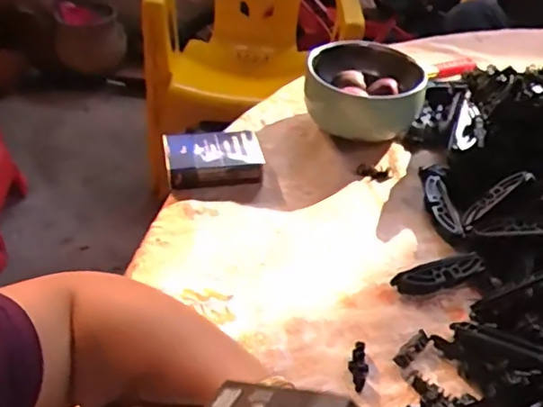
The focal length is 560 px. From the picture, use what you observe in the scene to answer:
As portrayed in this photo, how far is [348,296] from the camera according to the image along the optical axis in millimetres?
430

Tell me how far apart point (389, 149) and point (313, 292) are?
20.6 cm

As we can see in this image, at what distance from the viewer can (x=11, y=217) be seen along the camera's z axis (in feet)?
4.96

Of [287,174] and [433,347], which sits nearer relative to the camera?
[433,347]

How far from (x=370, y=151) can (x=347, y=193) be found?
68 millimetres

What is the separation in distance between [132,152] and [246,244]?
1465mm

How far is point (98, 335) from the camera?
32.0cm

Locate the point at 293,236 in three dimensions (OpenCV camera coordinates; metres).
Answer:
(0.019, 0.028, 0.481)

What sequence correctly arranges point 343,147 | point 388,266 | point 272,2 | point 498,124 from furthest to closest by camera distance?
point 272,2, point 343,147, point 498,124, point 388,266

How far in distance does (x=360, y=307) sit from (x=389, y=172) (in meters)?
0.17

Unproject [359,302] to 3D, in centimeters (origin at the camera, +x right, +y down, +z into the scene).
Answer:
(6.7, 7.6, 42.7)

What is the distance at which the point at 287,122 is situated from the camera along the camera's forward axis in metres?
0.60

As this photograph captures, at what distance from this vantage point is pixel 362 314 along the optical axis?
41.8cm

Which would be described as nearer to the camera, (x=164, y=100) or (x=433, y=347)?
(x=433, y=347)

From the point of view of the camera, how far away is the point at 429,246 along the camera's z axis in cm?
48.1

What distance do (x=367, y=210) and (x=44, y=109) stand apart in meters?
1.78

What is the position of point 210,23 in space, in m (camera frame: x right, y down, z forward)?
(-0.204, -0.602, 1.882)

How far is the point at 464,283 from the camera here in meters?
0.44

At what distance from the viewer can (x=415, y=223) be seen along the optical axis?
19.62 inches

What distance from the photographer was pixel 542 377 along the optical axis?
0.35 m

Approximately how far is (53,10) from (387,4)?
123.0 cm

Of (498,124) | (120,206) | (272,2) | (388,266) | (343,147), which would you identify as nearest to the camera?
(388,266)
